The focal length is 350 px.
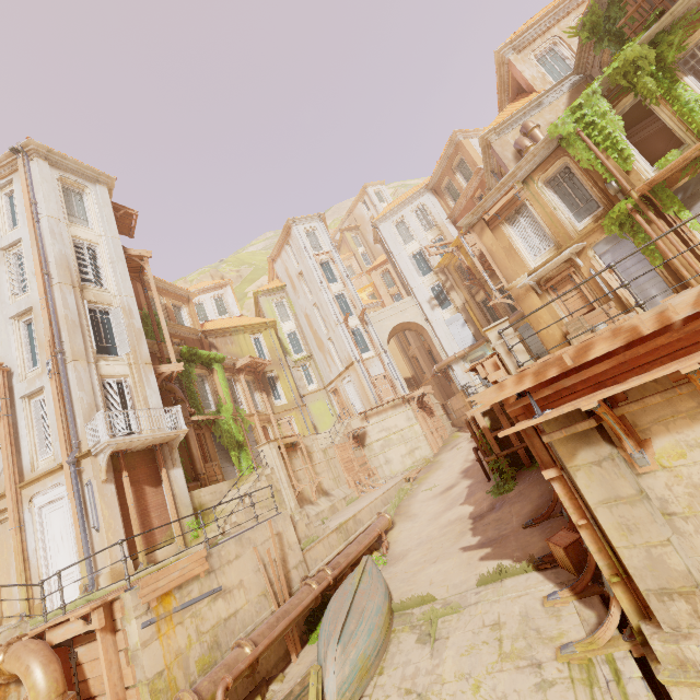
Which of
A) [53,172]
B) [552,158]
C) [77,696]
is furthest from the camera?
[53,172]

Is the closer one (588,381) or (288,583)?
(588,381)

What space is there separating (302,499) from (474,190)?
2727 centimetres

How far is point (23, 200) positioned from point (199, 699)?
21.9 metres

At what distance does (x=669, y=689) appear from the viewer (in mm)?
4695

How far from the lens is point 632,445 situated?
16.9 ft

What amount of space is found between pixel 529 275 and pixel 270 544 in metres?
16.1

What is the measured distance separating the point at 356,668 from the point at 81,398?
13.3 metres

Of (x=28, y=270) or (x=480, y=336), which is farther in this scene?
(x=480, y=336)

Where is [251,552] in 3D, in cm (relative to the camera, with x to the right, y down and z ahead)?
(-277, 567, 978)

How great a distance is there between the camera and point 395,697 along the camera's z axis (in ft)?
22.4

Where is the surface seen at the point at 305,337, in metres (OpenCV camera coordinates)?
(-4.57, -1.30, 36.09)

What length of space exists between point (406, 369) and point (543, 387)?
37.8 meters

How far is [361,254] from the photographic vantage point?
60.6 meters

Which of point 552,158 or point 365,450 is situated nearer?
point 552,158

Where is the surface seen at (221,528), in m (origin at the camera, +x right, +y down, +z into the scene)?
(-4.93, 6.86, 13.42)

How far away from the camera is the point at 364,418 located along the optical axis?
26.5 m

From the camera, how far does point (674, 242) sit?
41.4 feet

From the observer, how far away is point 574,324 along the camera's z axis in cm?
1524

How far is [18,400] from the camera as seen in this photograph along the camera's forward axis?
14.4 metres

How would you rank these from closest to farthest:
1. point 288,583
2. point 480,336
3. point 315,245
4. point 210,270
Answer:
point 288,583, point 480,336, point 315,245, point 210,270

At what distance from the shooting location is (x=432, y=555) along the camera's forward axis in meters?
11.7

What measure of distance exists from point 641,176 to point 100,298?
23810mm
